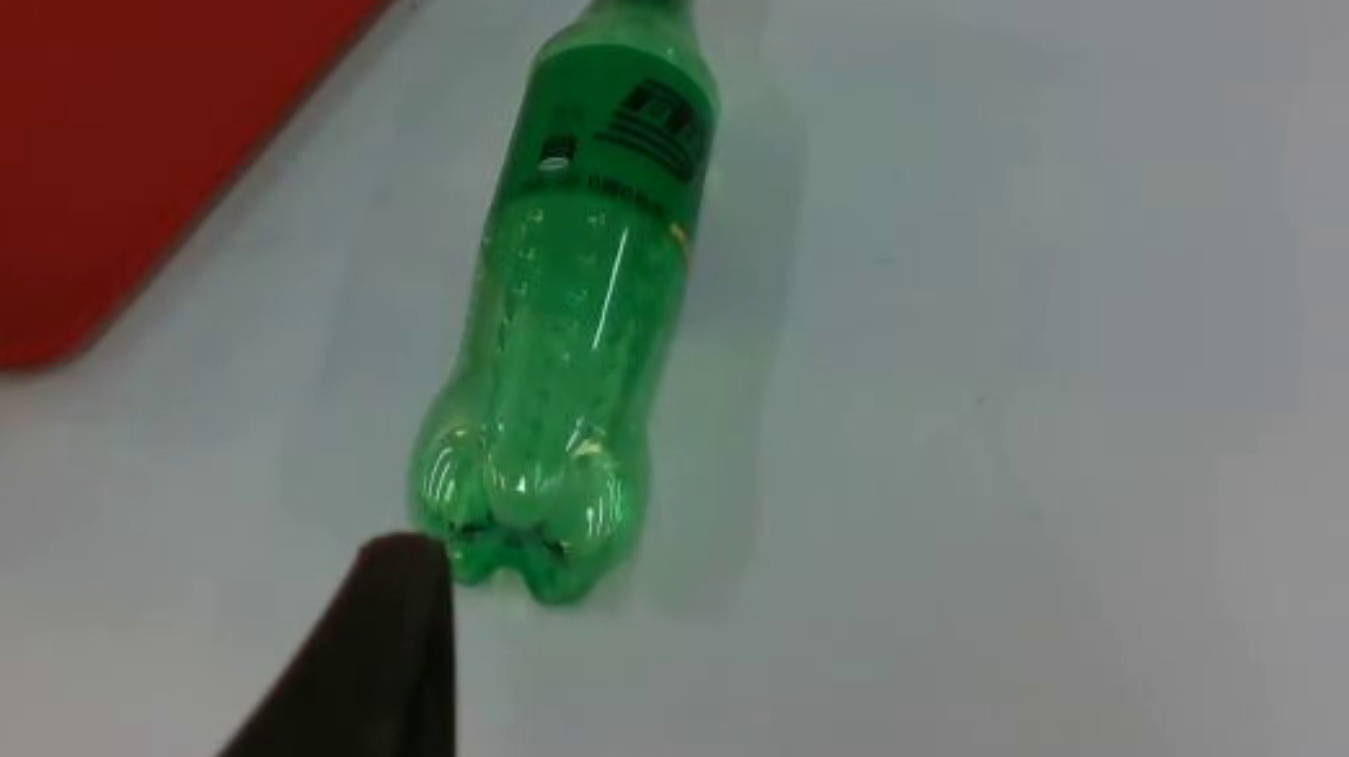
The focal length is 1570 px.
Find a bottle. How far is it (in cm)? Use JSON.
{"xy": [531, 456], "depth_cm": 40.0}
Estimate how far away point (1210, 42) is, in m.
0.545
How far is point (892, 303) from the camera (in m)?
0.480
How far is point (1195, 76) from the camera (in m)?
0.535
